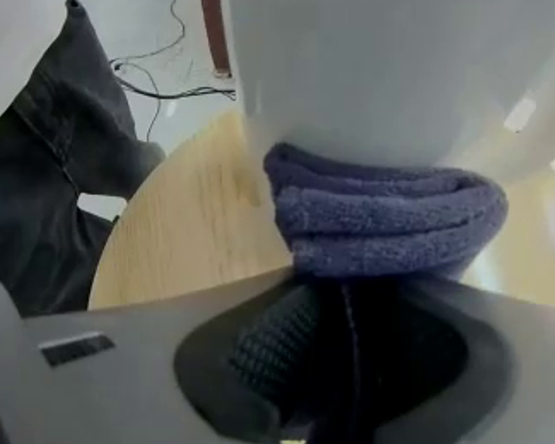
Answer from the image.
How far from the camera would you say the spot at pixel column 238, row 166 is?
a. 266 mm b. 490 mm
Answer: a
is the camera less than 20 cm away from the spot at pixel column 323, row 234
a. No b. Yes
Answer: b
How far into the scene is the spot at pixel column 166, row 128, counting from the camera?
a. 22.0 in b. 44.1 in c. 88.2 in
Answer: b
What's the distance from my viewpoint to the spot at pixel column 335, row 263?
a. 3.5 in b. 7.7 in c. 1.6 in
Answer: a
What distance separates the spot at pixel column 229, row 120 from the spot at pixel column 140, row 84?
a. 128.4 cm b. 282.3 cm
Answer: a
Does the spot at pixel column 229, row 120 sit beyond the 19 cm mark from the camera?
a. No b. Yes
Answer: b
